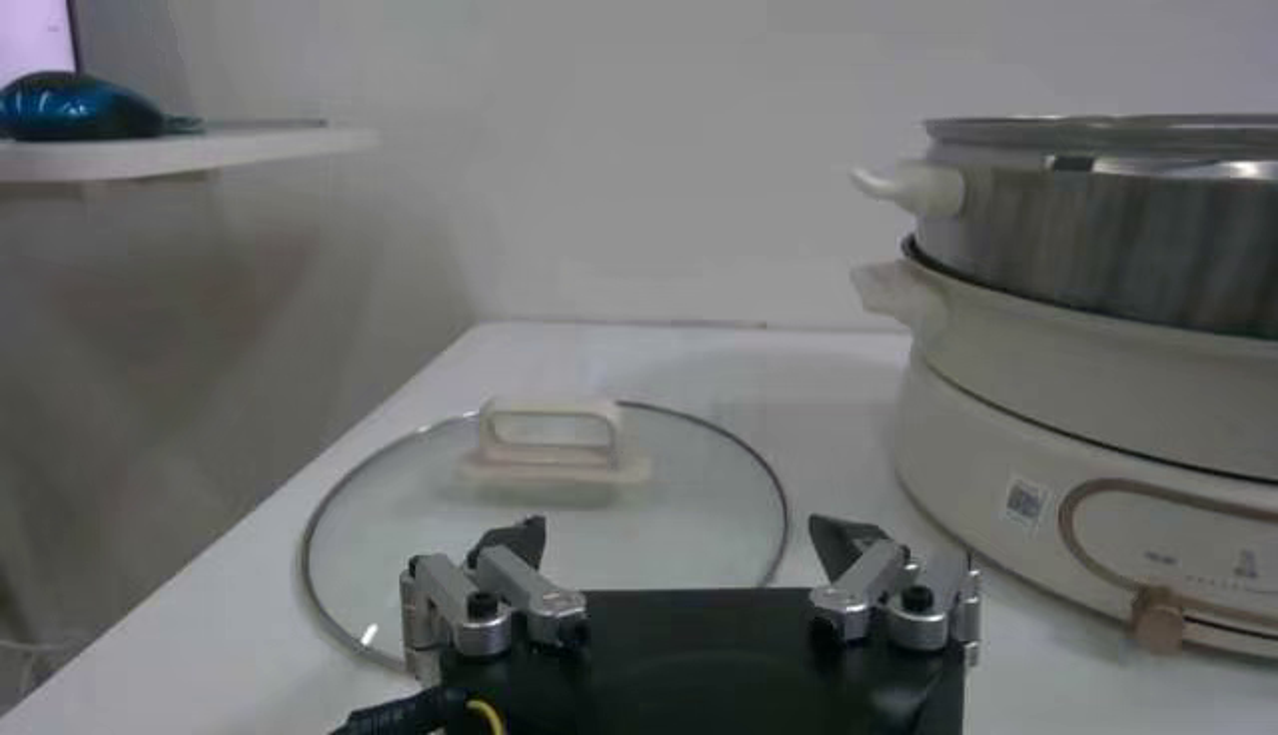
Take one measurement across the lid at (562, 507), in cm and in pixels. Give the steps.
Physical span: about 28.4 cm
Edges: (302, 568), (763, 461)
Span in pixels = sqrt((763 - 302)^2 + (568 - 461)^2) = 473 px
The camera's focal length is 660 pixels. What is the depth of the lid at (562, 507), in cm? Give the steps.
Depth = focal length * physical span / span in pixels = 660 * 28.4 / 473 = 39.6 cm
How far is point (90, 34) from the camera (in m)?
0.686
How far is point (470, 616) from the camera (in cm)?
15.2
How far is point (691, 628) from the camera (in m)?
0.154
